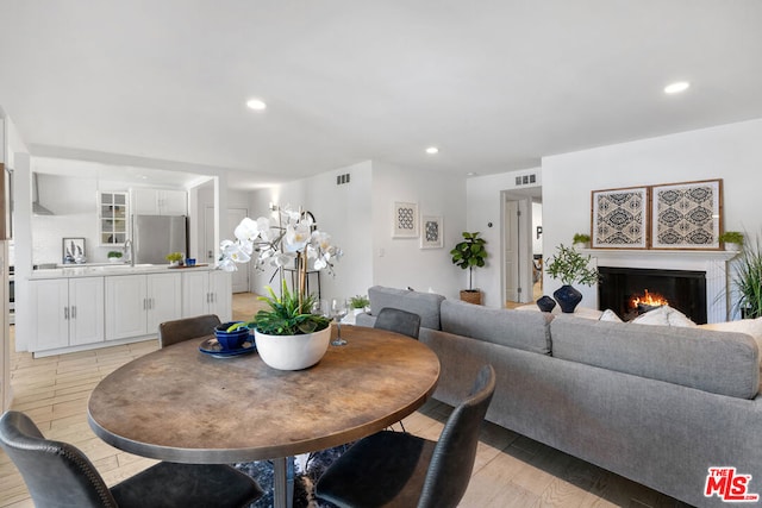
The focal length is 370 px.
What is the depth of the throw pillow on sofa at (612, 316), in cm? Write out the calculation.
Edge pixels: (598, 318), (622, 320)
Real span ~ 14.9 cm
Span in the image = sqrt((622 - 598)**2 + (320 - 318)**2) = 24 px
Distance from the camera = focal length * real span / span in the image = 370 * 14.9 / 24 = 229.7 cm
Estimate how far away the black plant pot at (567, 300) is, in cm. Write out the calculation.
Edge pixels: (554, 290), (576, 307)
Real span ~ 27.3 cm
Span in the image = sqrt((576 - 554)**2 + (307 - 290)**2) = 28 px
Distance from the camera = focal length * real span / span in the image = 370 * 27.3 / 28 = 360.8 cm
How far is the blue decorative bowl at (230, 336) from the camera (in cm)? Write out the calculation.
Edge pixels: (215, 335), (249, 335)
Real span ~ 15.4 cm
Span in the image = 249 - 215 = 34 px
Distance from the camera = focal length * real span / span in the image = 370 * 15.4 / 34 = 167.6 cm
